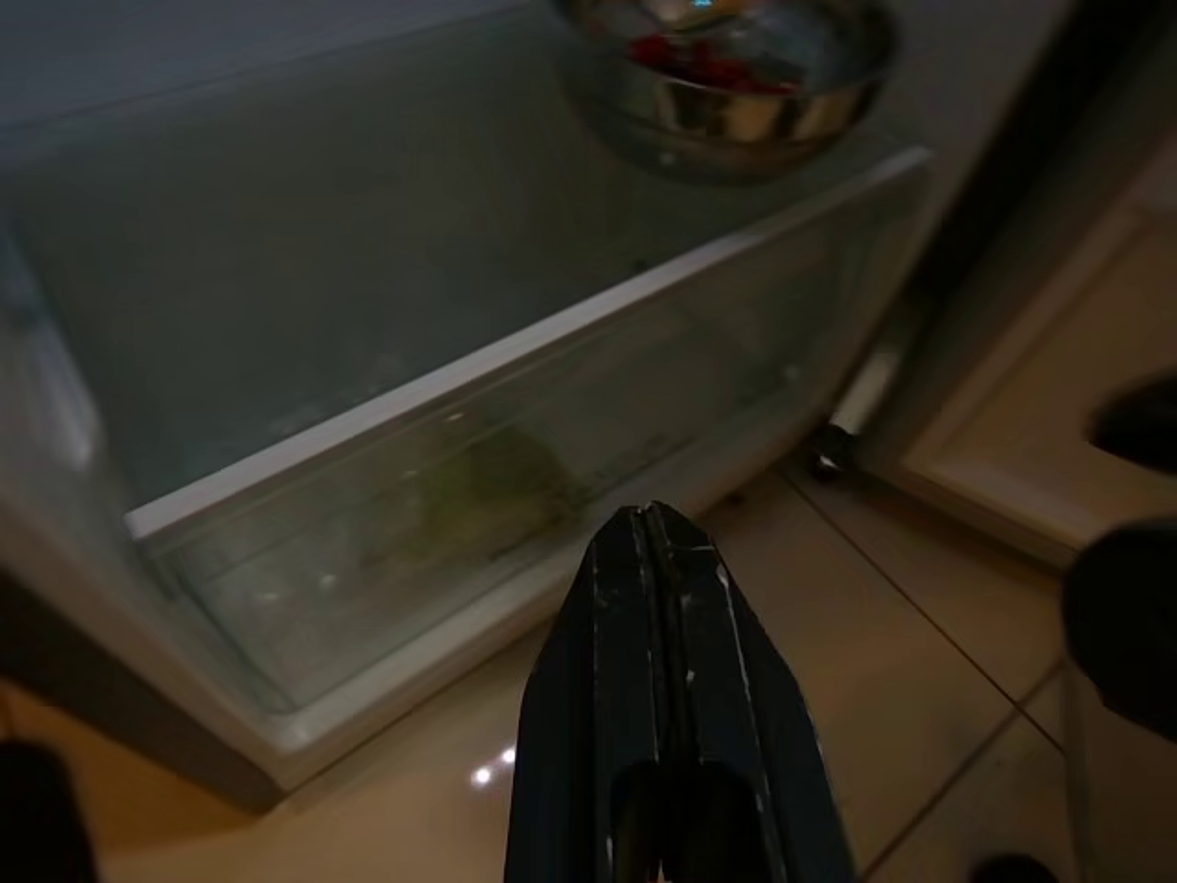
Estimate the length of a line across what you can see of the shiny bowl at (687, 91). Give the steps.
Actual size ≈ 14.1 cm
Endpoints: (569, 91), (878, 91)
Apparent size = 878 - 569 = 309 px
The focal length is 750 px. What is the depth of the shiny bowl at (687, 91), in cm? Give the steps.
Depth = focal length * actual size / apparent size = 750 * 14.1 / 309 = 34.2 cm
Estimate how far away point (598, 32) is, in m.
0.392
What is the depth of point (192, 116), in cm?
42.6
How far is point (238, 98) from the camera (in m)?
0.438
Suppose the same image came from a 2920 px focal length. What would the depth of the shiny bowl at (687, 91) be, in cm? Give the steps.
Depth = focal length * actual size / apparent size = 2920 * 14.1 / 309 = 133.2 cm
